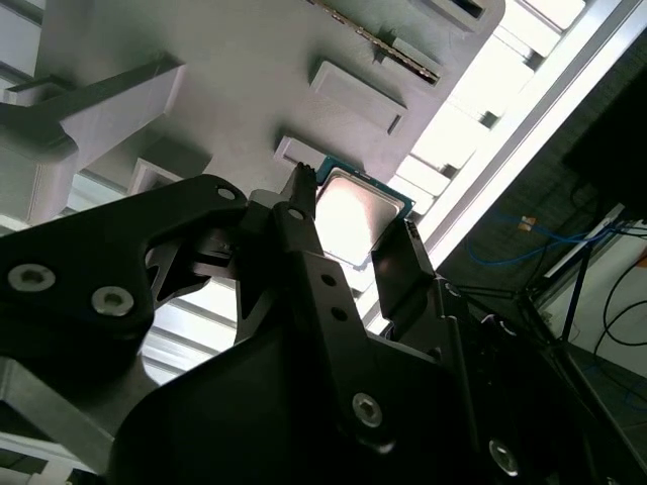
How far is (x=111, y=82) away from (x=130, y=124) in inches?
0.87

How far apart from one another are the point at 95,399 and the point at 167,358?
330 millimetres

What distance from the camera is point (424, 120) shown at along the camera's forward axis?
243 millimetres

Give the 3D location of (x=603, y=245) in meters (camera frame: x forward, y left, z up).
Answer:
(1.128, -0.799, -0.014)

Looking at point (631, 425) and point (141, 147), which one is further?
point (631, 425)

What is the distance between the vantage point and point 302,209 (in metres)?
0.119

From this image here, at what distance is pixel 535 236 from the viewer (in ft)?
4.175

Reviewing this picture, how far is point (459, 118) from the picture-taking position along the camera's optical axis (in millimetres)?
250

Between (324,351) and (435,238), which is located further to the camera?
(435,238)

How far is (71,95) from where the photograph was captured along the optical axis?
143 millimetres

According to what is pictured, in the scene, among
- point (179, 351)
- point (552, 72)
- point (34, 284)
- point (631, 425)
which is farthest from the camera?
point (631, 425)

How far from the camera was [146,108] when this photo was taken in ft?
0.655

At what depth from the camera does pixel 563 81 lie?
0.239 meters

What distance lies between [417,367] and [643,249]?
1376mm

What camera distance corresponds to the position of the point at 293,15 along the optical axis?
0.215 meters

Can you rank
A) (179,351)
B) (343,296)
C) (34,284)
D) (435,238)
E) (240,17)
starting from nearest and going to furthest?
(34,284)
(343,296)
(240,17)
(435,238)
(179,351)

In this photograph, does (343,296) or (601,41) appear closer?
(343,296)

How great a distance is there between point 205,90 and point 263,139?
44 mm

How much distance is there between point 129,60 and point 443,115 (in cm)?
18.9

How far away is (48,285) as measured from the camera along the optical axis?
6.4cm

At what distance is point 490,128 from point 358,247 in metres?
0.153

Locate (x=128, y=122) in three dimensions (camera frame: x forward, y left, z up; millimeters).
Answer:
(185, 90, 55)

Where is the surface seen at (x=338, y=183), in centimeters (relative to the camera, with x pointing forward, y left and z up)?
(14.8, -0.6, 2.1)
